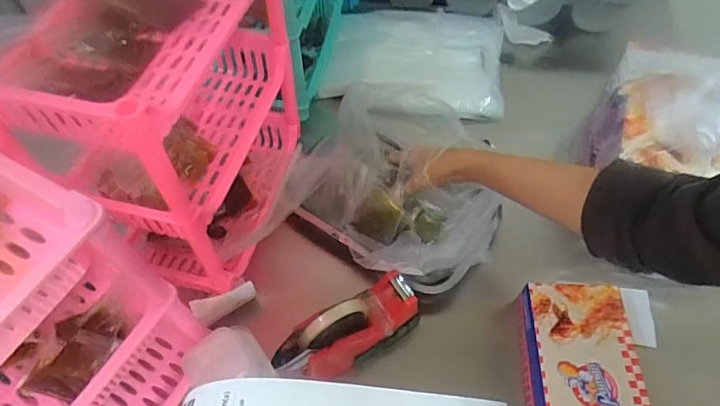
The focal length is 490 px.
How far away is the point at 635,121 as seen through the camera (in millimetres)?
600

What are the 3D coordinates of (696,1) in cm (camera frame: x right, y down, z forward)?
(74.2, -44.4, 108.0)

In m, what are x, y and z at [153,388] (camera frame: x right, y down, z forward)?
(-0.250, 0.224, 0.595)

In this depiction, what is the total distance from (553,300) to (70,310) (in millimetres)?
544

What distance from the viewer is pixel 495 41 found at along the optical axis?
91.2 centimetres

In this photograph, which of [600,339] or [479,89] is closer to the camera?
[600,339]

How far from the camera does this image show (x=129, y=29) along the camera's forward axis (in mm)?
487

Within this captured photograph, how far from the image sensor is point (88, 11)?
1.563 feet

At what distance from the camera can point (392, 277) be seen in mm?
596

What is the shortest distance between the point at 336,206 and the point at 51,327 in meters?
0.36

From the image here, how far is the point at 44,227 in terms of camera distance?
405 mm

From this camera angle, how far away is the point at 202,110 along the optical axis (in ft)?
2.14

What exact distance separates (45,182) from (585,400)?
0.56 metres

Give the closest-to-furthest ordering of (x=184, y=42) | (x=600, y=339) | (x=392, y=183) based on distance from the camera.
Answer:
(x=184, y=42)
(x=600, y=339)
(x=392, y=183)

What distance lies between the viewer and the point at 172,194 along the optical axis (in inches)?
17.20

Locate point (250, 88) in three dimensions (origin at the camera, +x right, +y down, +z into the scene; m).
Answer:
(-0.151, -0.158, 0.674)

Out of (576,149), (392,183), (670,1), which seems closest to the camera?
(392,183)

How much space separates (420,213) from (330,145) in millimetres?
189

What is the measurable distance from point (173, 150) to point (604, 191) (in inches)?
18.22

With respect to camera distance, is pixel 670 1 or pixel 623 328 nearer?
pixel 623 328

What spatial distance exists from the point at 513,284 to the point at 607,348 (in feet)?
0.80

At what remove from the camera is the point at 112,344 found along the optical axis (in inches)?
17.77

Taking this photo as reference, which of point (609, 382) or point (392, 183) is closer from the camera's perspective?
point (609, 382)
